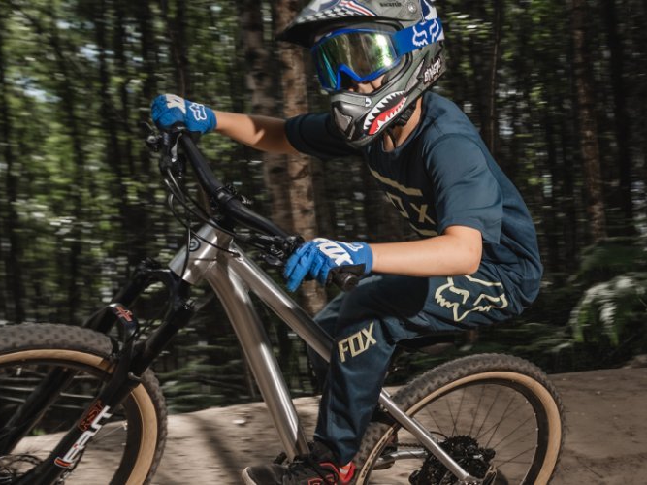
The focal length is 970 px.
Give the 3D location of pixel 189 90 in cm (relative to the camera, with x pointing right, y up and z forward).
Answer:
(-79, 94, 644)

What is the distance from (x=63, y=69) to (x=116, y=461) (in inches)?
250

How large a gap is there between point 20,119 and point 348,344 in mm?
6676

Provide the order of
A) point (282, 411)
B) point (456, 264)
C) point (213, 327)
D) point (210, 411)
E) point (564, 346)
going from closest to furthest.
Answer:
point (456, 264) → point (282, 411) → point (210, 411) → point (564, 346) → point (213, 327)

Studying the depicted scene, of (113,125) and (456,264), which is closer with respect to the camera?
(456,264)

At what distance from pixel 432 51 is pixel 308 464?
3.69 ft

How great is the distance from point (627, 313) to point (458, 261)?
12.7 ft

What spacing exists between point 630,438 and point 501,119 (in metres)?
5.02

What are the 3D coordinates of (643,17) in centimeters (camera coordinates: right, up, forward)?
(279, 200, 823)

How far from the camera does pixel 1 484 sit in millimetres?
2399

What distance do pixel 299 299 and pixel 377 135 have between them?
2.78m

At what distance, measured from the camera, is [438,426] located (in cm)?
321

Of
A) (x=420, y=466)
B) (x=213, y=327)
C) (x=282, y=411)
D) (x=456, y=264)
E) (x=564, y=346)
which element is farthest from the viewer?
(x=213, y=327)

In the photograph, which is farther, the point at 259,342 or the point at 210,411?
the point at 210,411

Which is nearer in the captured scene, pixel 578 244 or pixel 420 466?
pixel 420 466

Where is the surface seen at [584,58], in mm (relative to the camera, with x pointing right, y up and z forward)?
(1935, 1391, 7102)

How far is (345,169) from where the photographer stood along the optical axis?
27.7 feet

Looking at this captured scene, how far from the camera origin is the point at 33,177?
28.2ft

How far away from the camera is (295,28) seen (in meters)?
2.51

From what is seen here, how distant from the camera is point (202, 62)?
8.79 m

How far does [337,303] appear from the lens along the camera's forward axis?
287cm

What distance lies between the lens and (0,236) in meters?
8.27

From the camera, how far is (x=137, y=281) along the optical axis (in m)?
2.34
